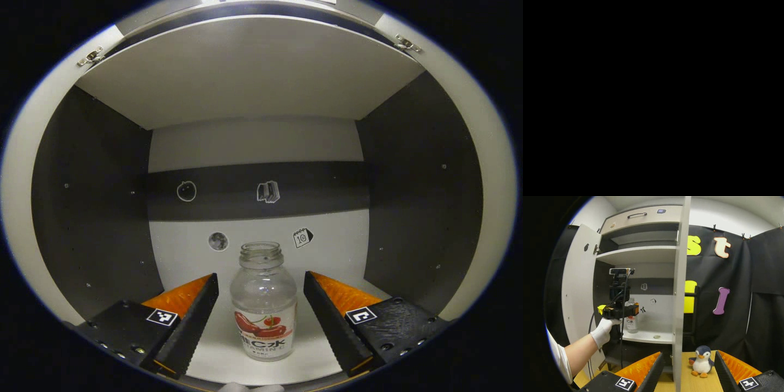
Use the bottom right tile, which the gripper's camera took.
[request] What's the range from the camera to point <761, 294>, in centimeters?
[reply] 64.9
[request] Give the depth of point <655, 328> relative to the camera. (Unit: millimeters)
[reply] 652
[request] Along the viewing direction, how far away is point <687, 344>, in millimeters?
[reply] 922
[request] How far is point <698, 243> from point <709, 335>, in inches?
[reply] 39.4
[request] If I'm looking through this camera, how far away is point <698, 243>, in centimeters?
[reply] 89.1
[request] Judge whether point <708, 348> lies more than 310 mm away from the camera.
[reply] Yes
